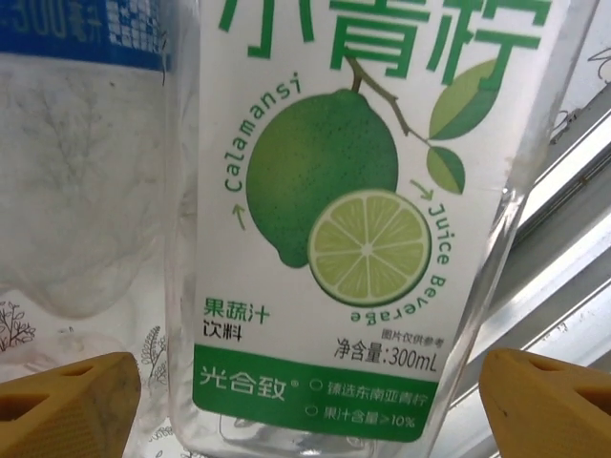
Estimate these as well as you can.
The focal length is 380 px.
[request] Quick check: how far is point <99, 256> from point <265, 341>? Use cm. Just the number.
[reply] 7.3
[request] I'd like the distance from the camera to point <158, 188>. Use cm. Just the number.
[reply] 11.0
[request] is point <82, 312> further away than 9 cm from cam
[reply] Yes
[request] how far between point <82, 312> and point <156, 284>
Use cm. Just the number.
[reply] 3.1
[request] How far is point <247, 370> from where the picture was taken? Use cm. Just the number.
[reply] 7.9
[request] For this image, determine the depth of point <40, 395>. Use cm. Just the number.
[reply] 7.1
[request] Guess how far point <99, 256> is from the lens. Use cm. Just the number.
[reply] 12.0
